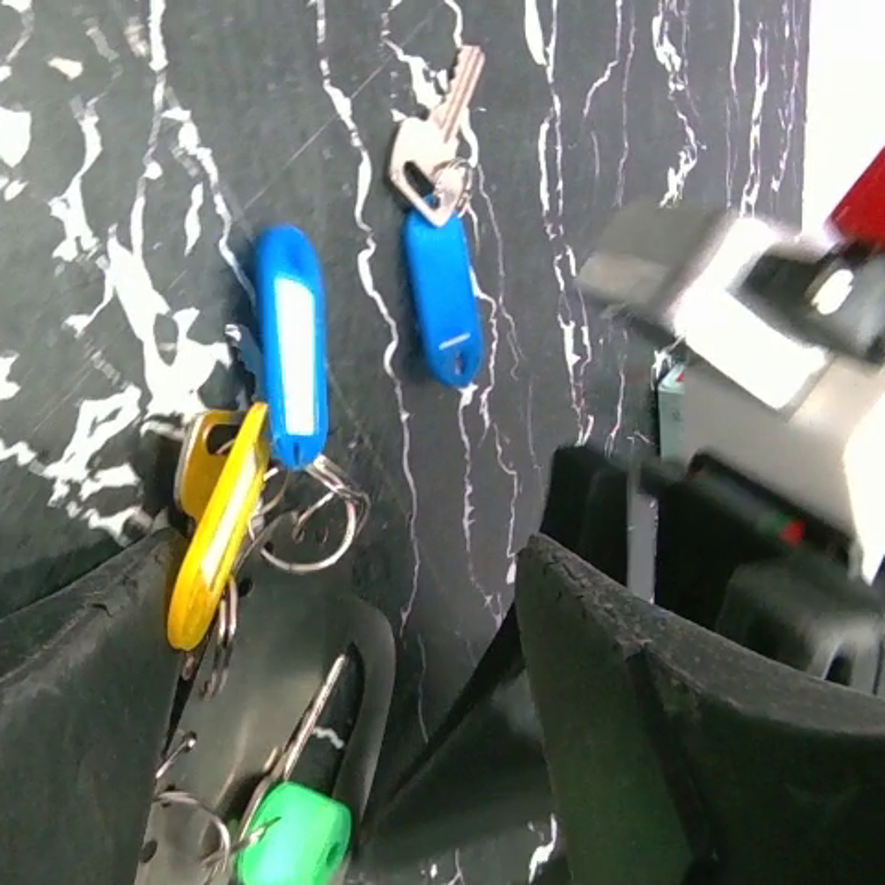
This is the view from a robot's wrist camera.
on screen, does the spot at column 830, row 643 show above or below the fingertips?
Below
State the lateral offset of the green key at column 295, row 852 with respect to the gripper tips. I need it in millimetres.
Left 12 mm
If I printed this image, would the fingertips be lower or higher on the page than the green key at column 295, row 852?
Higher
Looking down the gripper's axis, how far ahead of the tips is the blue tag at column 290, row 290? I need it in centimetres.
~3.6 cm
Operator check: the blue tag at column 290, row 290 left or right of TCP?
Left
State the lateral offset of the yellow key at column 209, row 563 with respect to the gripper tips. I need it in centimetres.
Left 2.3 cm
